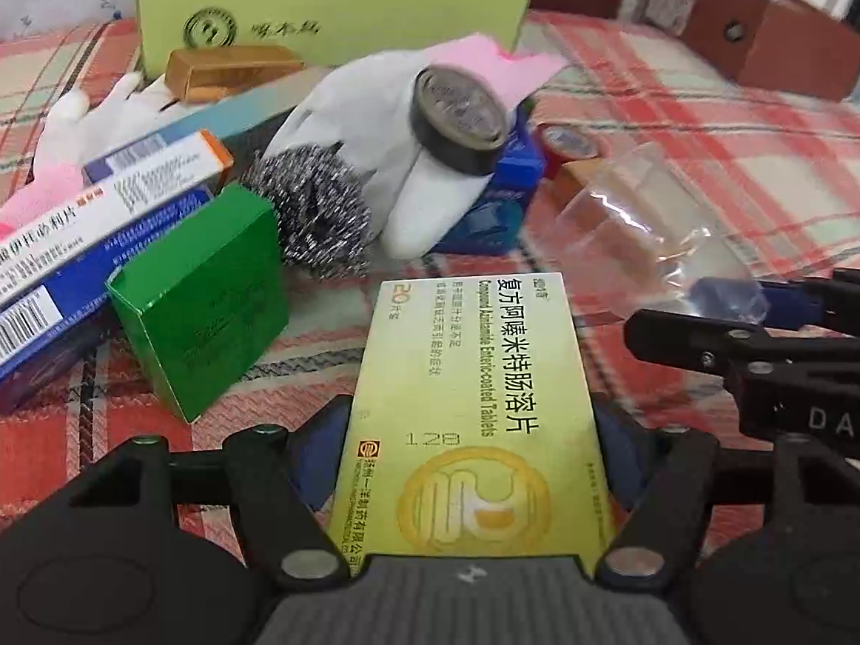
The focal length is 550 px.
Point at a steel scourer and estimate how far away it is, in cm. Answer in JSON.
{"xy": [316, 206], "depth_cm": 18.3}
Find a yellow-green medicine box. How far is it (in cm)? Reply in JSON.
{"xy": [479, 398], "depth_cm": 14.3}
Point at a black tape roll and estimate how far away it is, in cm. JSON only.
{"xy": [460, 124], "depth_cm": 20.2}
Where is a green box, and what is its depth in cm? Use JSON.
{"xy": [205, 309], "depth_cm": 15.9}
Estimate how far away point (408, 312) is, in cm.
17.0
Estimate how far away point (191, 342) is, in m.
0.158
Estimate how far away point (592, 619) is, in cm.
5.1
